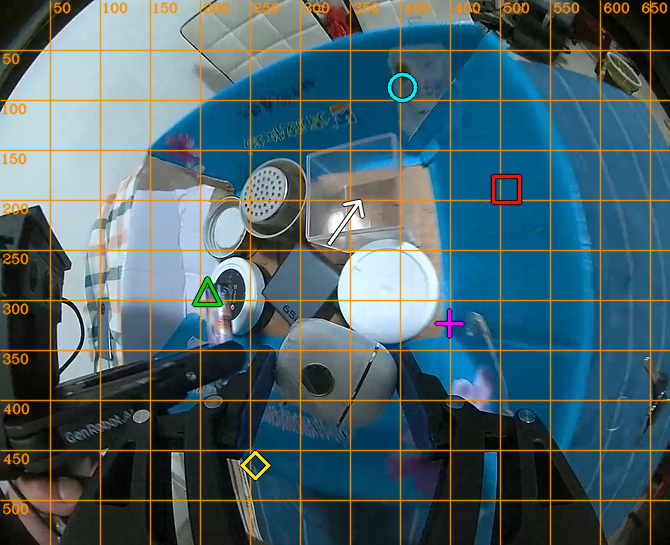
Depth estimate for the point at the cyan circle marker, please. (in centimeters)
roughly 13.1 cm
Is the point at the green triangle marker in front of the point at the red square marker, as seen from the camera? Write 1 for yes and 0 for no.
0
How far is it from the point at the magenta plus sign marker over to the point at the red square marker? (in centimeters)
roughly 10.0 cm
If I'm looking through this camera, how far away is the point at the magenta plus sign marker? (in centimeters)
roughly 16.8 cm
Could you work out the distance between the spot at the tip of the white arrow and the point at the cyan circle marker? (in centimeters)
roughly 10.2 cm
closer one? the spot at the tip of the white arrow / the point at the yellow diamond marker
the point at the yellow diamond marker
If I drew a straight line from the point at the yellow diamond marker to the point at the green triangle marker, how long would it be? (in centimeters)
roughly 10.3 cm
